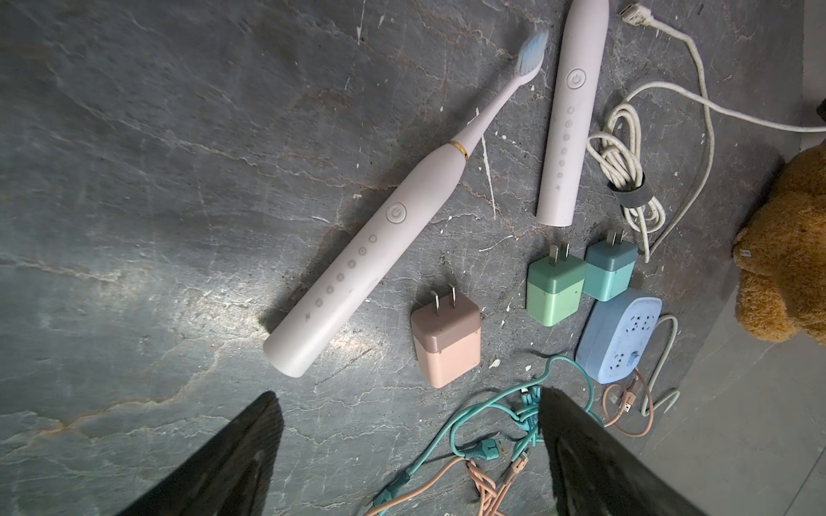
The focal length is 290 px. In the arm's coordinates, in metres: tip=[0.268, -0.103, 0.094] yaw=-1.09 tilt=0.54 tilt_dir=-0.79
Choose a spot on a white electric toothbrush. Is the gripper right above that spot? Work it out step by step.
White electric toothbrush: pixel (297, 341)
Spot straight below the gripper: (352, 319)
Offset right in the picture ≈ -0.027 m
Offset up in the picture ≈ -0.004 m
Picture right, in the arm's axes = (cos(yaw), sin(yaw)) = (cos(-1.09), sin(-1.09)) = (0.462, -0.887)
Picture up, in the arm's axes = (-sin(yaw), cos(yaw)) = (0.887, 0.462)
Move = offset right × picture right + offset up × picture up = -0.027 × (0.462, -0.887) + (-0.004) × (0.887, 0.462) = (-0.016, 0.022) m
Goal = tip + move = (0.268, -0.103) + (-0.016, 0.022) = (0.252, -0.081) m
Distance to move = √((-0.016)² + 0.022²) = 0.027 m
Lined up (within 0.02 m)? 0.027 ≥ 0.02, so no
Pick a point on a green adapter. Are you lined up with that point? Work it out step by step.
Green adapter: pixel (555, 273)
Spot straight below the gripper: (352, 319)
Offset right in the picture ≈ 0.158 m
Offset up in the picture ≈ -0.009 m, after correcting for the viewing angle (in raw pixels, the point is above the landing spot)
Picture right, in the arm's axes = (cos(yaw), sin(yaw)) = (cos(-1.09), sin(-1.09)) = (0.462, -0.887)
Picture up, in the arm's axes = (-sin(yaw), cos(yaw)) = (0.887, 0.462)
Move = offset right × picture right + offset up × picture up = 0.158 × (0.462, -0.887) + (-0.009) × (0.887, 0.462) = (0.065, -0.144) m
Goal = tip + move = (0.268, -0.103) + (0.065, -0.144) = (0.333, -0.247) m
Distance to move = √(0.065² + (-0.144)²) = 0.158 m
Lined up (within 0.02 m)? 0.158 ≥ 0.02, so no
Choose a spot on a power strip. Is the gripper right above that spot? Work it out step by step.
Power strip: pixel (621, 325)
Spot straight below the gripper: (352, 319)
Offset right in the picture ≈ 0.267 m
Offset up in the picture ≈ -0.081 m
Picture right, in the arm's axes = (cos(yaw), sin(yaw)) = (cos(-1.09), sin(-1.09)) = (0.462, -0.887)
Picture up, in the arm's axes = (-sin(yaw), cos(yaw)) = (0.887, 0.462)
Move = offset right × picture right + offset up × picture up = 0.267 × (0.462, -0.887) + (-0.081) × (0.887, 0.462) = (0.052, -0.274) m
Goal = tip + move = (0.268, -0.103) + (0.052, -0.274) = (0.320, -0.377) m
Distance to move = √(0.052² + (-0.274)²) = 0.279 m
Lined up (within 0.02 m)? 0.279 ≥ 0.02, so no
